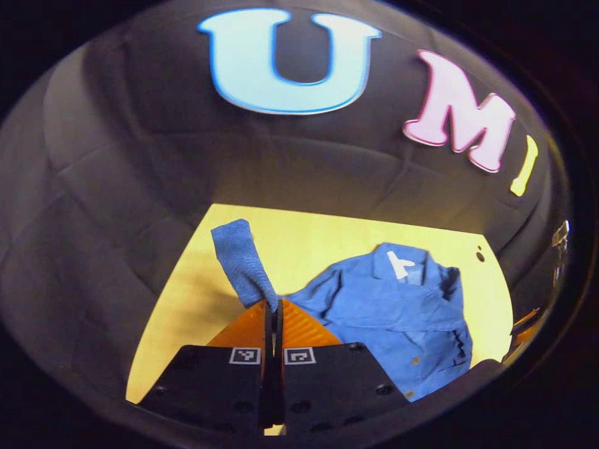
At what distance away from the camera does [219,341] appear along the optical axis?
7.7 cm

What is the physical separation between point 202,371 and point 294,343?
4.9 cm

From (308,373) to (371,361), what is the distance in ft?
0.088

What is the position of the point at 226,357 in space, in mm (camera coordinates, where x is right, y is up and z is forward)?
(-27, -62, 60)

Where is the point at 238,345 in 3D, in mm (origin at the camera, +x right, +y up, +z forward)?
(-27, -66, 76)

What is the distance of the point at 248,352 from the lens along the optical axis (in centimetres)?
6.7

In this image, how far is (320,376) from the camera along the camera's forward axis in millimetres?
52

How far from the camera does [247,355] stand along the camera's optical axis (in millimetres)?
64

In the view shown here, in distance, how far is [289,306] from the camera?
0.421 feet

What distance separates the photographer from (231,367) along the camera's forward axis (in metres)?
0.054

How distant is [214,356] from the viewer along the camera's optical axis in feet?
0.194

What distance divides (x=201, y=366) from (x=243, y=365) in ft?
0.054

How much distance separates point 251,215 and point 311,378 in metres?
0.489

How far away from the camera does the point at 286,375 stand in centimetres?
5.3

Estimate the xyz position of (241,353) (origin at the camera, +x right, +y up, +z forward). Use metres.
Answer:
(-0.022, -0.062, 0.065)

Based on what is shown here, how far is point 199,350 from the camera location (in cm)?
6.1
